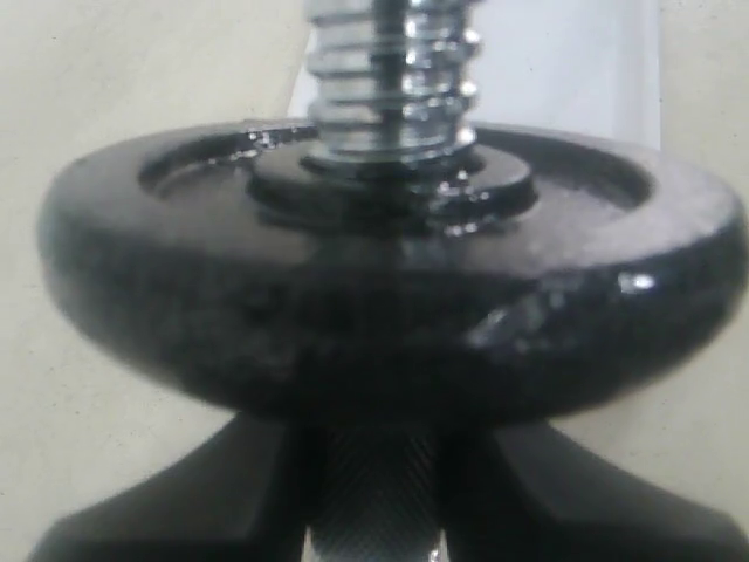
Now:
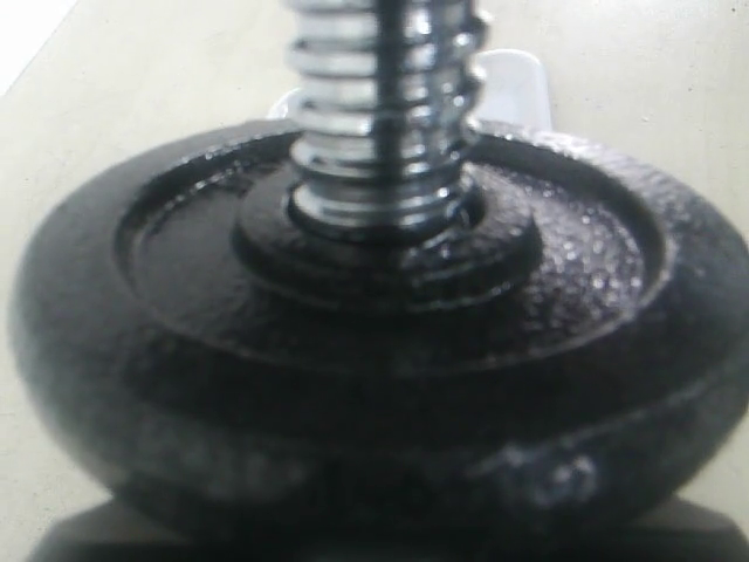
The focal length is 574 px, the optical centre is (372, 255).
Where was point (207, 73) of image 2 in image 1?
out of view
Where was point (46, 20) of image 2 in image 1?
out of view
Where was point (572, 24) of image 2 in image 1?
out of view
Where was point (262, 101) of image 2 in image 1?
out of view
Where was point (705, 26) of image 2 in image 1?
out of view
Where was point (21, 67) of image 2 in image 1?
out of view
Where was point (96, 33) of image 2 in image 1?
out of view
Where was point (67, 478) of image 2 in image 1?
[78, 359]
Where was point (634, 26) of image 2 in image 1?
out of view
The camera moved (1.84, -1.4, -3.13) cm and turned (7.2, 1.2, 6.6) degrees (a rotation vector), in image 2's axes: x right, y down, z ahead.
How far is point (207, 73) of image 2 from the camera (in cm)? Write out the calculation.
In image 1: out of view, so can't triangulate
Depth: about 52.5 cm
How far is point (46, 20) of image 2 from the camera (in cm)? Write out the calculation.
In image 1: out of view, so can't triangulate
Depth: about 55.6 cm
